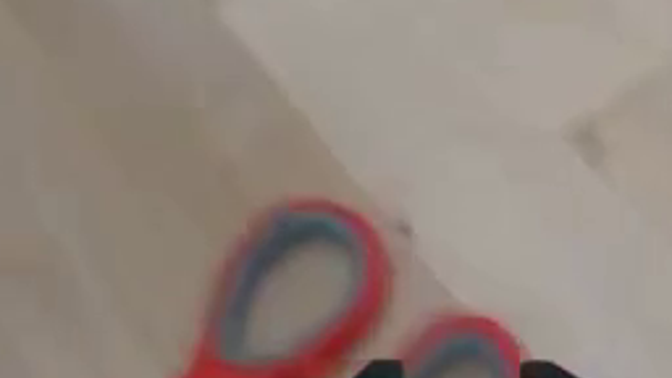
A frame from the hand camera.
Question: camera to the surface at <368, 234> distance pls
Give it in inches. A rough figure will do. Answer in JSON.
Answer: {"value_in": 8}

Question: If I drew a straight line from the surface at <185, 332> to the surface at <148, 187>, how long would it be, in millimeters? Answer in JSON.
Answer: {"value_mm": 42}

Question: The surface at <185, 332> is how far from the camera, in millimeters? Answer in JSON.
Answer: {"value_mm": 206}

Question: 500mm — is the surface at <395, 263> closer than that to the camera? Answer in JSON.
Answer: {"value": true}

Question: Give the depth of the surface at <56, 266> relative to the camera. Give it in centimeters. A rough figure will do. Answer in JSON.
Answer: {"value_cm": 22}

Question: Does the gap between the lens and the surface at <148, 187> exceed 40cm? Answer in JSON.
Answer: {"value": false}

